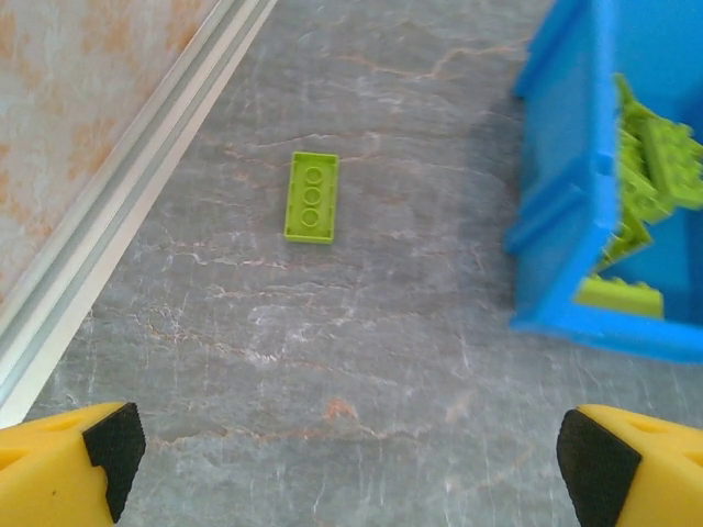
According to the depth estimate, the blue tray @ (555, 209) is 9.0 inches from the camera.
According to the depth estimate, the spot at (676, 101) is 13.7 inches from the camera.
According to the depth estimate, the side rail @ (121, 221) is 11.8 inches from the camera.
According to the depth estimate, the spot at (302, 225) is 11.5 inches from the camera.
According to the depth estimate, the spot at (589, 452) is 3.3 inches from the camera.
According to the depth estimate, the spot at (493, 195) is 12.6 inches from the camera.
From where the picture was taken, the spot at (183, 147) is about 12.4 inches away.
